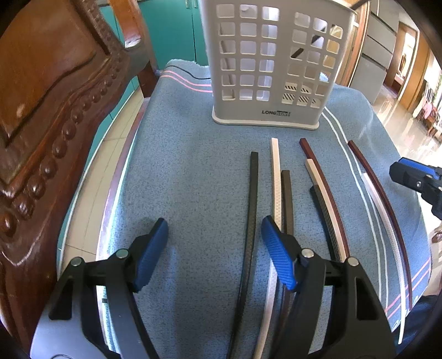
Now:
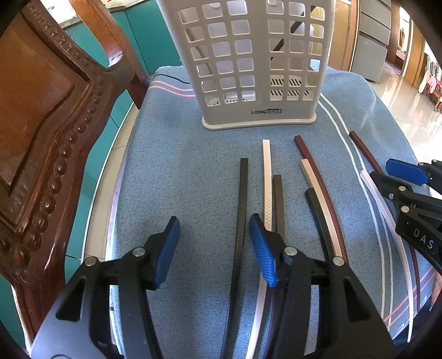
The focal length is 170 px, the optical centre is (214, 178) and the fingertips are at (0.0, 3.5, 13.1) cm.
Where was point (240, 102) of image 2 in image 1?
[254, 100]
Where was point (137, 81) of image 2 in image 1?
[149, 68]
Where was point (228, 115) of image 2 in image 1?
[240, 111]
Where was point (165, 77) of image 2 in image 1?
[178, 69]
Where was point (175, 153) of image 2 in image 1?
[185, 141]
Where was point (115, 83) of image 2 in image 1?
[131, 64]
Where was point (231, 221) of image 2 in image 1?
[241, 210]
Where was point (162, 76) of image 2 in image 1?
[174, 67]
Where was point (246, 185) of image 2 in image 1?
[256, 176]
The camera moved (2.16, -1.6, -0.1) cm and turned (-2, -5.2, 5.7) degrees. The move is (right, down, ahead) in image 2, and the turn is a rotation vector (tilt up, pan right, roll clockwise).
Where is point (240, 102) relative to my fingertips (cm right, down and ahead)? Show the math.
In image 1: (254, 100)
Lens distortion: small
Without the rotation = (254, 100) rotated by (2, 5.2, -5.7) degrees = (263, 86)
Parallax in x = 263 − 240 = 23 px
Pixels from centre = 263 − 214 = 49 px
Depth = (focal length × move right − pixels from centre × move ahead) / parallax = (170 × 2.16 − 49 × (-0.1)) / 23 = (367.2 − (-4.9)) / 23 = 372.1 / 23 = 16.2 cm
Right of the camera ≈ 2.7 cm
Down from the camera ≈ -7.8 cm
From the fingertips = (right, down, depth) − fingertips = (2.7, -7.8, 16.2) − (0.0, 3.5, 13.1) = (2.7, -11.3, 3.1) cm
Between the fingers? no
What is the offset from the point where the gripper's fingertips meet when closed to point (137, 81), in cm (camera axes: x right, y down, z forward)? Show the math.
In image 1: (149, 68)
Lens distortion: large, but it has little effect on this depth
Without the rotation = (149, 68) rotated by (2, 5.2, -5.7) degrees = (154, 69)
Parallax in x = 154 − 137 = 17 px
Pixels from centre = 154 − 214 = -60 px
Depth = (focal length × move right − pixels from centre × move ahead) / parallax = (170 × 2.16 − (-60) × (-0.1)) / 17 = (367.2 − 6) / 17 = 361.2 / 17 = 21.2 cm
Right of the camera ≈ -11.8 cm
Down from the camera ≈ -15.0 cm
From the fingertips = (right, down, depth) − fingertips = (-11.8, -15.0, 21.2) − (0.0, 3.5, 13.1) = (-11.8, -18.5, 8.1) cm
Between the fingers? no
